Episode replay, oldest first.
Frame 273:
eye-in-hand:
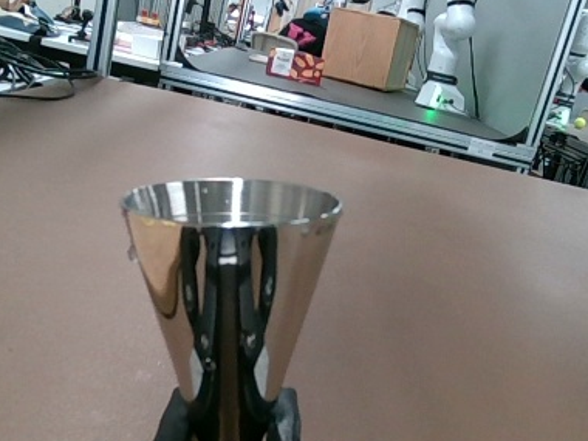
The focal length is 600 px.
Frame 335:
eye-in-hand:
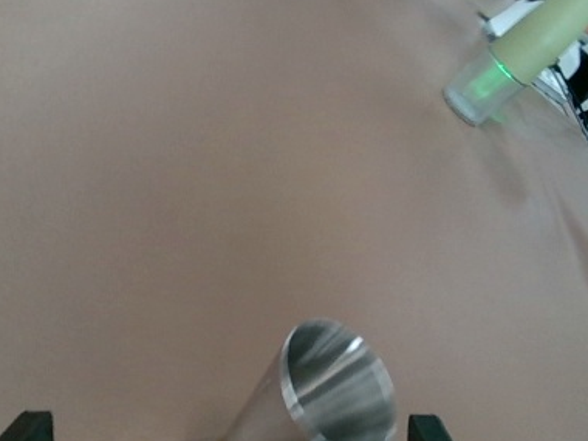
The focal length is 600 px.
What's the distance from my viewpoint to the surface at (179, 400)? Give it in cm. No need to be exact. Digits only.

29

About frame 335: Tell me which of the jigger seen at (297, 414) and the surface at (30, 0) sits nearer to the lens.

jigger seen at (297, 414)

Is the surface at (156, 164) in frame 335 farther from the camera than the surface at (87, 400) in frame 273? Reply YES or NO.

YES

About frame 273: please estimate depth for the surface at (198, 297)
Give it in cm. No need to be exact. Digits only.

11

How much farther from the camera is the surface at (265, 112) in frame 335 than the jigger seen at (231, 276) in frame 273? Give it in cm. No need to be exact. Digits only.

39

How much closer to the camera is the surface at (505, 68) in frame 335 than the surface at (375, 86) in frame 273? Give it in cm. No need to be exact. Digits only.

196

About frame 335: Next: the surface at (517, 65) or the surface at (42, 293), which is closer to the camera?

surface at (42, 293)

